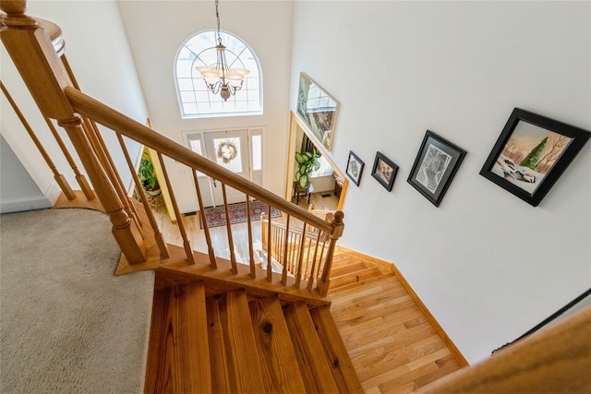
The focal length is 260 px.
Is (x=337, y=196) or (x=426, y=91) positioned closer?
(x=426, y=91)

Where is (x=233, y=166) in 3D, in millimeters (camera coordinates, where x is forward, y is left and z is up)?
(5520, 1336, 653)

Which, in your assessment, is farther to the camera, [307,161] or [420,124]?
[307,161]

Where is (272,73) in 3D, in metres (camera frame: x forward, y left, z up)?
(4.59, 0.40, 2.21)

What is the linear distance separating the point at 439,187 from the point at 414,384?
4.45ft

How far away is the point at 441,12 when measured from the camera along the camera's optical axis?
170cm

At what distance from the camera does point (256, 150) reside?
214 inches

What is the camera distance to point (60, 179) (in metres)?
1.41

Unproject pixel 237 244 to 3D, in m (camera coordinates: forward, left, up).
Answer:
(4.86, 1.09, -0.91)

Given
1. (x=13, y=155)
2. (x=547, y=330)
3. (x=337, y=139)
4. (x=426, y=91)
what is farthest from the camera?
(x=337, y=139)

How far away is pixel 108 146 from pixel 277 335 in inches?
91.8

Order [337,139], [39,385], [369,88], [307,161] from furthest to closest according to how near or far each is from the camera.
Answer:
1. [307,161]
2. [337,139]
3. [369,88]
4. [39,385]

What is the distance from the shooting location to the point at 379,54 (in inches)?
91.2

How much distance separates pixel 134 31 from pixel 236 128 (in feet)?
6.70

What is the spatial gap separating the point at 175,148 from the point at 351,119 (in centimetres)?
236

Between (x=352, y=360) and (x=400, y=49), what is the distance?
238 centimetres

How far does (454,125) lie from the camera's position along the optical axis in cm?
175

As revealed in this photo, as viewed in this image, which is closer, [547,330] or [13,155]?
[547,330]

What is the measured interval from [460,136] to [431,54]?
63 cm

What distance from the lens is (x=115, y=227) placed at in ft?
3.50

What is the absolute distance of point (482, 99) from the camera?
155 cm

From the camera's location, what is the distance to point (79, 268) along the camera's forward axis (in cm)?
114

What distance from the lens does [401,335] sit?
2.00 meters
